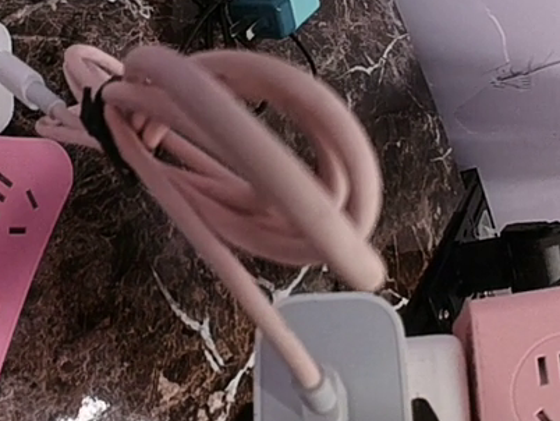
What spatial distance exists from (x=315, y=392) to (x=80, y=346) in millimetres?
166

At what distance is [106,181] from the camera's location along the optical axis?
0.23 m

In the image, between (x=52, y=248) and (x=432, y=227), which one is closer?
(x=52, y=248)

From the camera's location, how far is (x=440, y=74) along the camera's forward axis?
2.160 ft

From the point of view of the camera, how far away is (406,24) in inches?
25.23

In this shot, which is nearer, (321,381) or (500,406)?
(321,381)

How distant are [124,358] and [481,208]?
59.8 cm

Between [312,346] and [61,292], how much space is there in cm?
15.9

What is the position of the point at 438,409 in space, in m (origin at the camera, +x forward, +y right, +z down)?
(0.115, 0.040, 0.053)

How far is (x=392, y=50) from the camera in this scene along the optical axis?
53.0cm

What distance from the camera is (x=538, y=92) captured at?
1.974 ft

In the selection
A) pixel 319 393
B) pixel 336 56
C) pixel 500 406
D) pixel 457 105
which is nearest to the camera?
pixel 319 393

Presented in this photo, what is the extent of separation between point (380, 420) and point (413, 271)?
1.346 feet

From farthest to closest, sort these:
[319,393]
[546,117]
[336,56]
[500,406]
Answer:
[546,117]
[336,56]
[500,406]
[319,393]

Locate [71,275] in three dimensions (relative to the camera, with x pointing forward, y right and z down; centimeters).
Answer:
(20.9, -9.7, 3.1)

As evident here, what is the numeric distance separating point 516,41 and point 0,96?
0.63 meters

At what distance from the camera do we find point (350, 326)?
8.7cm

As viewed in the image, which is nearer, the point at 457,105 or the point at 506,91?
the point at 506,91

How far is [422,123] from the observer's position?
55.9 cm

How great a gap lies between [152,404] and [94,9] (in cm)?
21.1

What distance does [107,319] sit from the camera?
0.22 m

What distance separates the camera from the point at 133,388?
0.22m

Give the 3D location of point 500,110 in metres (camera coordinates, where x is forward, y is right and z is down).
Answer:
(0.644, 0.326, -0.145)
